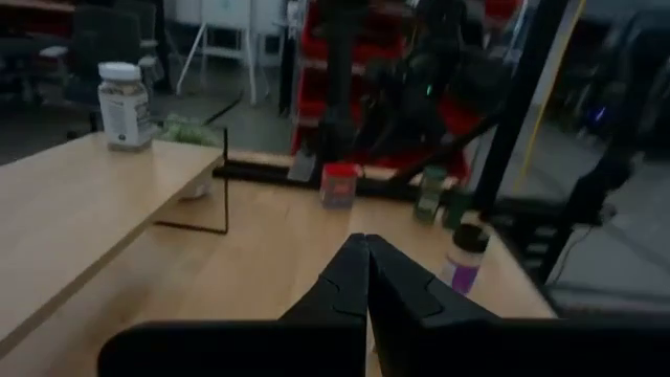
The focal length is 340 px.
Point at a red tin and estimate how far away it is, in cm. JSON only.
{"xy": [337, 183], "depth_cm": 66.2}
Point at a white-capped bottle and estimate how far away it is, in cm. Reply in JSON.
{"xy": [119, 91], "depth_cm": 41.4}
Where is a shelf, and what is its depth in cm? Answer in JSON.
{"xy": [72, 214], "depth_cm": 30.7}
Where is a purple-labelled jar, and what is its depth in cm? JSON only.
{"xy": [464, 257], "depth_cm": 44.5}
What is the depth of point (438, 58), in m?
0.483
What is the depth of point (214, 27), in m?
4.401
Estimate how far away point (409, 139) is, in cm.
48.4
